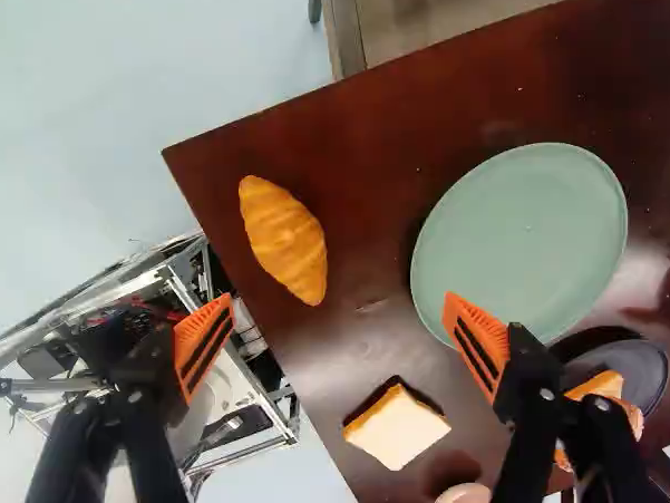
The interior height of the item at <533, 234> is 1.2 centimeters.
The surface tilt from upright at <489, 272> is 88 degrees.
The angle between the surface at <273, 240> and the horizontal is 11 degrees.
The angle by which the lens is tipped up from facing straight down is 21 degrees.
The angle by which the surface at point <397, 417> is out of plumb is 88 degrees.
